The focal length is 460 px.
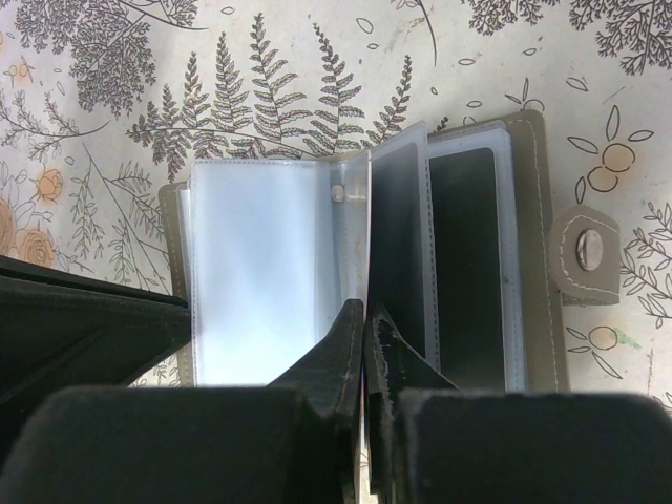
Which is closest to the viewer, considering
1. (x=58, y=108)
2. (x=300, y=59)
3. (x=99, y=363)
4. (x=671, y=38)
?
(x=671, y=38)

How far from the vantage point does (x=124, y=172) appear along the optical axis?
0.764 feet

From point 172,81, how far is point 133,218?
0.069 meters

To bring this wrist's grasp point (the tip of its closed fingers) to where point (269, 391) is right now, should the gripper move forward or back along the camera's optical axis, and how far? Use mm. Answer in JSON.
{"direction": "back", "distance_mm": 115}

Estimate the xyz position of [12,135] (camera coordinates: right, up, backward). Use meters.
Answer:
(-0.184, 0.066, -0.271)

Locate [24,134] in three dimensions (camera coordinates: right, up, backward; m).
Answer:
(-0.174, 0.066, -0.266)

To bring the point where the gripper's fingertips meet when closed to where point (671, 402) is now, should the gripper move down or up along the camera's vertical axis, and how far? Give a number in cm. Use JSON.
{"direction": "down", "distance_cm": 2.7}

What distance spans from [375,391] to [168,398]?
50mm

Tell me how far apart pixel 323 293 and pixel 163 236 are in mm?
94

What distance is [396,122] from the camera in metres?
0.170

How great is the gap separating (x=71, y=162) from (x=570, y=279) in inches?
9.72

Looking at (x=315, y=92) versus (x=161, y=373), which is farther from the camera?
(x=161, y=373)

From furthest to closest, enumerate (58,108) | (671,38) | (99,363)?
(58,108) → (99,363) → (671,38)

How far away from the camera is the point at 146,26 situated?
0.224m

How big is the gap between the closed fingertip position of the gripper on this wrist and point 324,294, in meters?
0.031

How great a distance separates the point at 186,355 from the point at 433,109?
155mm

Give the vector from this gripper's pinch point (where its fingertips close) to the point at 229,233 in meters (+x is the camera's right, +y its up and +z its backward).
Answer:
(-0.051, 0.027, -0.032)

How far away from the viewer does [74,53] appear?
9.69 inches

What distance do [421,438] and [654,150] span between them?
14.6 centimetres

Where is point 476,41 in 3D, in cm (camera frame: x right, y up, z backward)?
(5.0, 7.4, -15.7)

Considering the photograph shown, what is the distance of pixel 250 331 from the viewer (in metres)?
0.183

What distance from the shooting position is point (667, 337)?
13.4 centimetres

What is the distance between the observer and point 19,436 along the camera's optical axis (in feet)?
0.498

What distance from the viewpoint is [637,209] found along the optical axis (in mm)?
136

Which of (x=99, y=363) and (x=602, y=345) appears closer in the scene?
(x=602, y=345)

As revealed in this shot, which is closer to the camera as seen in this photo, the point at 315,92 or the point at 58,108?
the point at 315,92

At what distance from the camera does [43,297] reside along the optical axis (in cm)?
14.9
